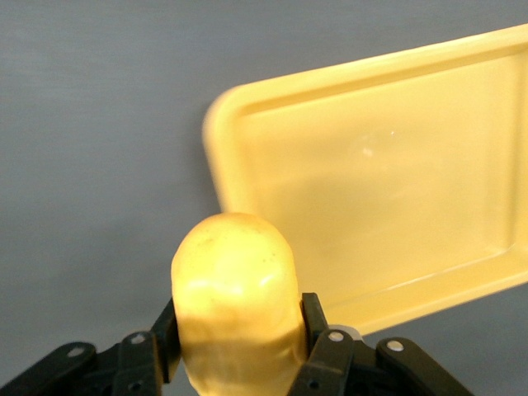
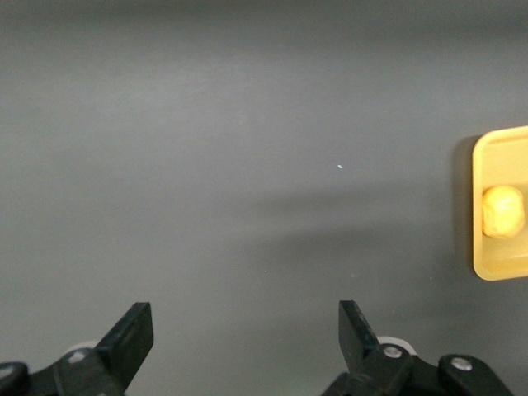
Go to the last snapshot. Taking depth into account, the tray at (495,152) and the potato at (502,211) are 4.2 inches apart.
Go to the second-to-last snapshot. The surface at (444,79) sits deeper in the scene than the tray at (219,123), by 2.0 inches.
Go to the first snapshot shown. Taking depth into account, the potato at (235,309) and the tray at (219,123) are 6.4 inches apart.
